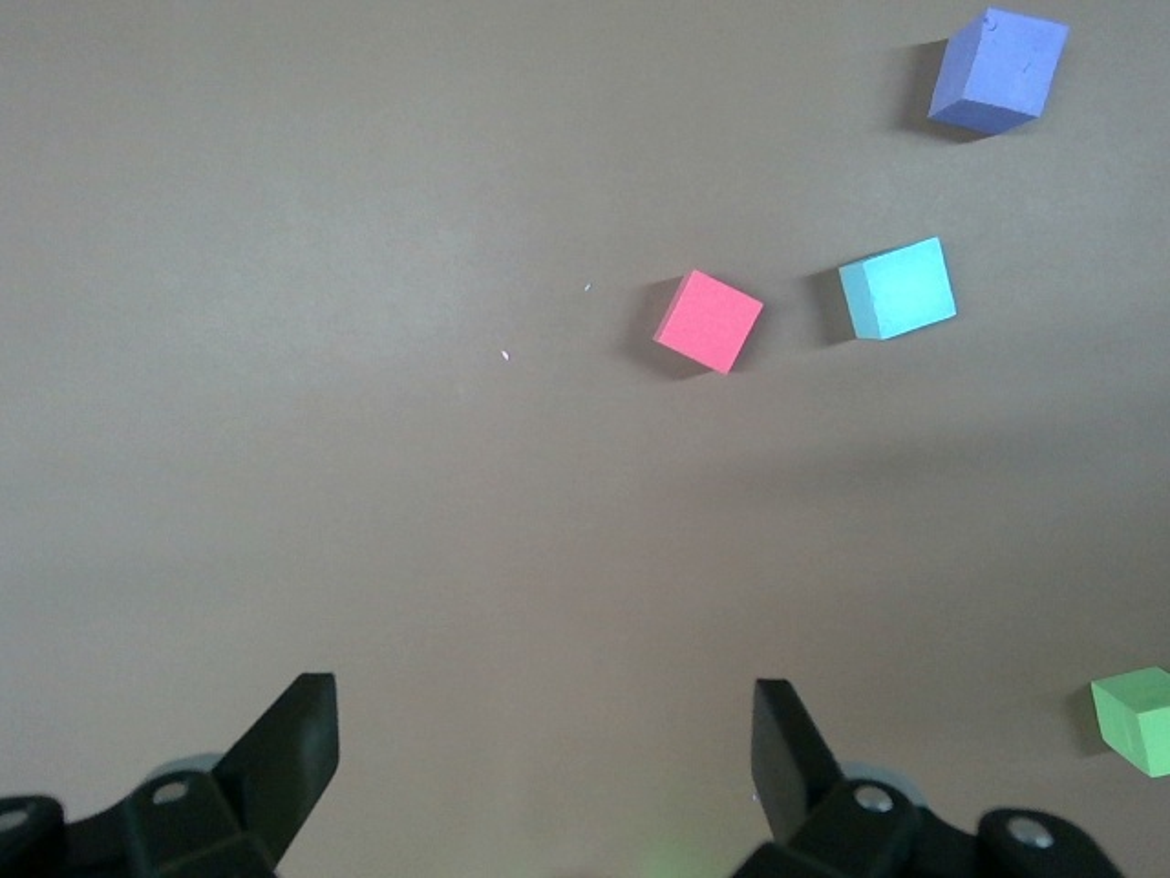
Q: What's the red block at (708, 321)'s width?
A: The red block at (708, 321) measures 6.2 cm across.
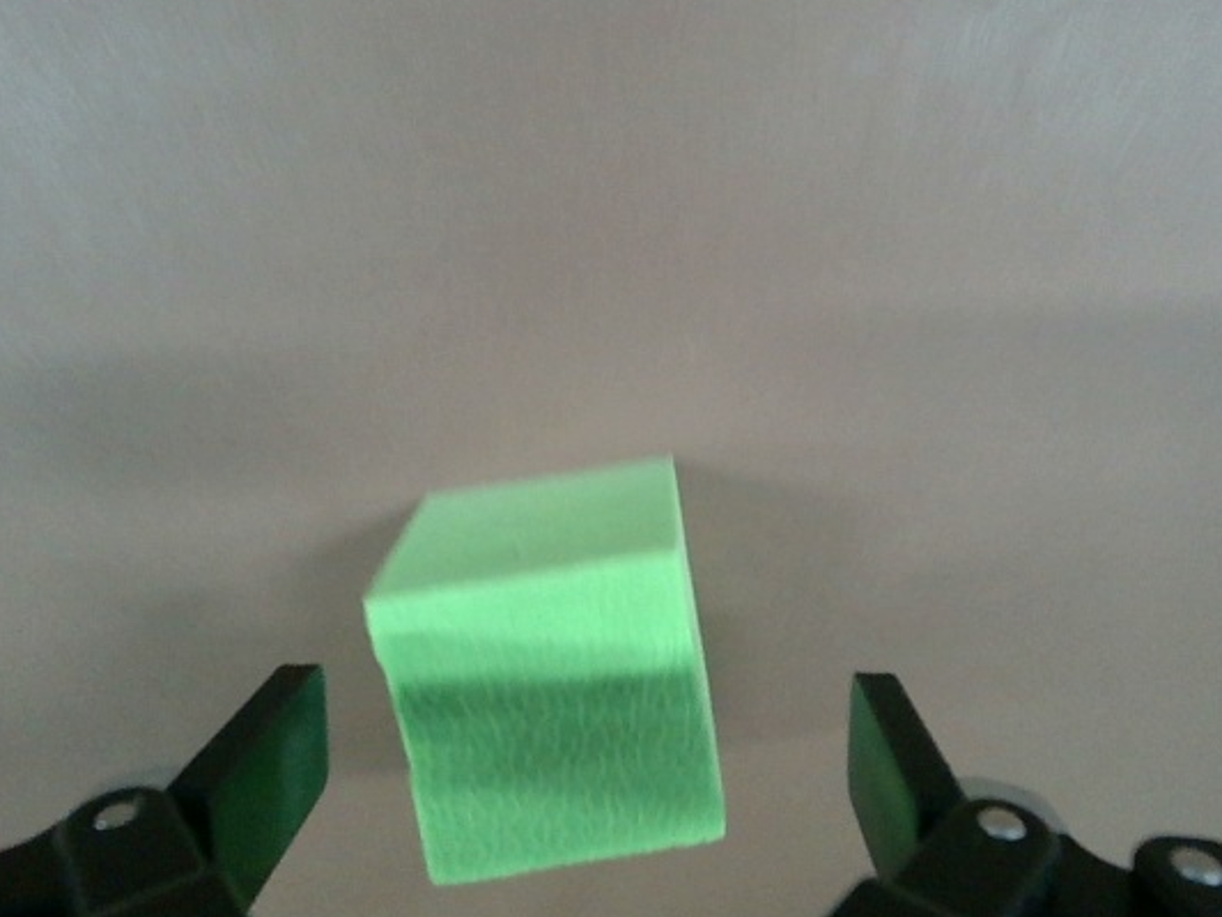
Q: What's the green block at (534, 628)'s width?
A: The green block at (534, 628) measures 5.6 cm across.
